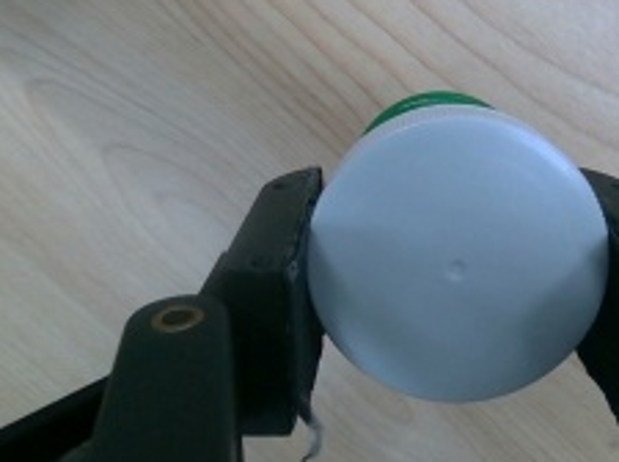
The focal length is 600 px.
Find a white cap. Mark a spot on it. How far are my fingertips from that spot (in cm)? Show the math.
Where the fingertips would meet: at (442, 229), depth ≈ 11.2 cm
White cap: at (458, 251), depth ≈ 8.3 cm
Forward = object depth − fingertip depth = 8.3 − 11.2 = -2.9 cm
Right of the fingertips ≈ 0.0 cm
Down from the fingertips ≈ 0.1 cm
Straight-line distance = √(forward² + right² + down²) = √((-2.9)² + 0.0² + 0.1²) = 2.9 cm
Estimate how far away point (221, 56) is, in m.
0.172
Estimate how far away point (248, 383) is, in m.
0.079
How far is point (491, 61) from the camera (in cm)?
16.6
